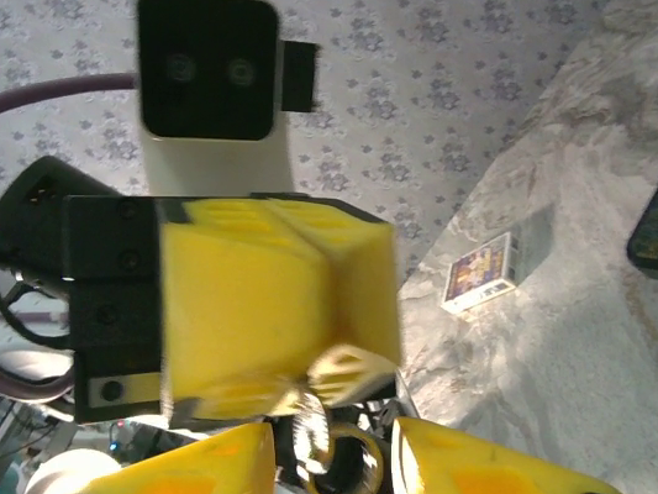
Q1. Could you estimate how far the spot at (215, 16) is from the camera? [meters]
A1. 0.139 m.

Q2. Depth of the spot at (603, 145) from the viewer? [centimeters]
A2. 45.4 cm.

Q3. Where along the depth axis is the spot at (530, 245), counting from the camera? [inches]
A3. 18.5 in.

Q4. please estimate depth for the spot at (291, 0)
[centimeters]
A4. 60.3 cm.

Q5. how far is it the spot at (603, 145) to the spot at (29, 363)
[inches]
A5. 21.1 in.

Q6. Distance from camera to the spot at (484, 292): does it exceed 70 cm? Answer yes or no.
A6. No.

